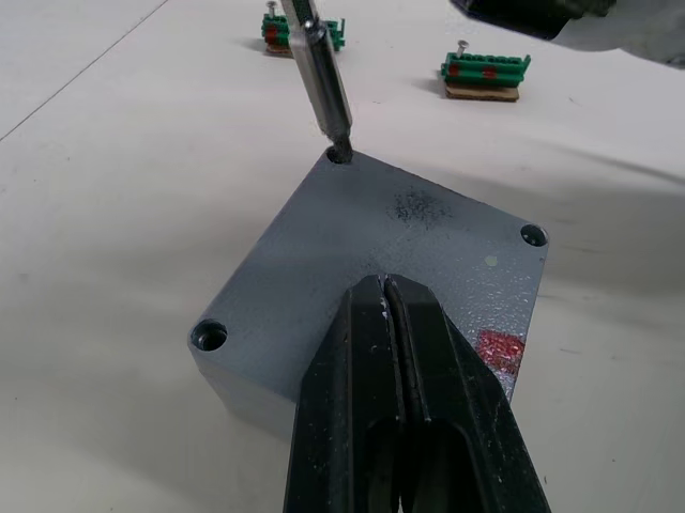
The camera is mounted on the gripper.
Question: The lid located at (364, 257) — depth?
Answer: 108 millimeters or so.

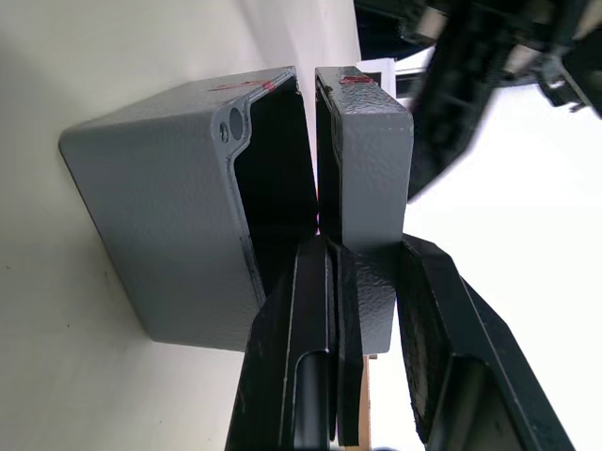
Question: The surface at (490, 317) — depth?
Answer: 64 millimeters or so.

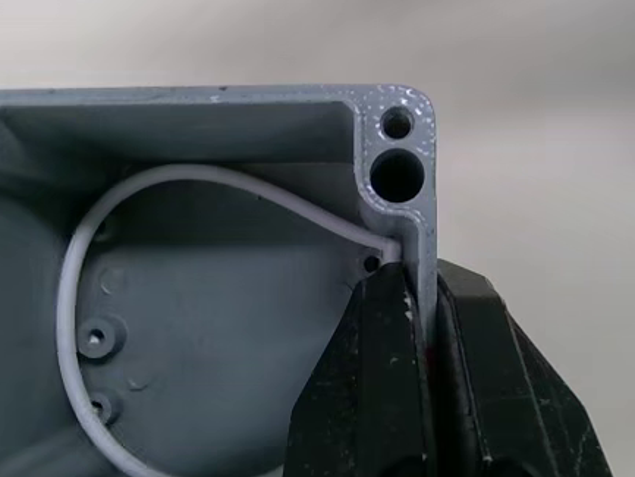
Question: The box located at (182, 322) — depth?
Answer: 116 millimeters or so.

